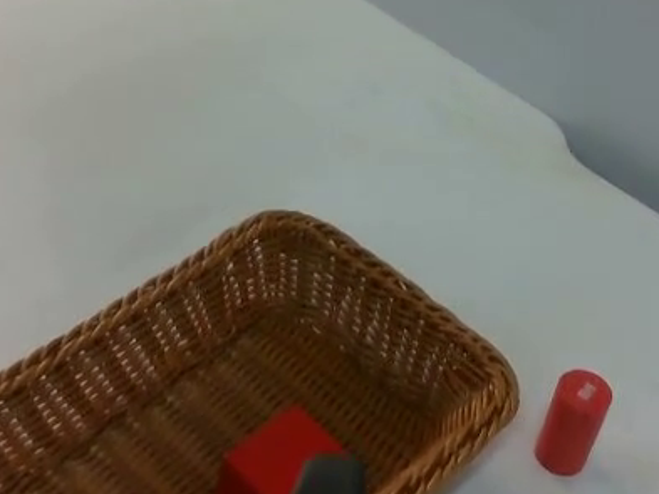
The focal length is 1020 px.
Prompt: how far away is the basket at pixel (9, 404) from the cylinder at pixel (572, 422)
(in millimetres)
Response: 291

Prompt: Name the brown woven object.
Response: A wicker basket

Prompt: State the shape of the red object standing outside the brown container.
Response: It is a cylinder.

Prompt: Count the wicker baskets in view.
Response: There is one wicker basket.

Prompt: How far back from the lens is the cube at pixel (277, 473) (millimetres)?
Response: 482

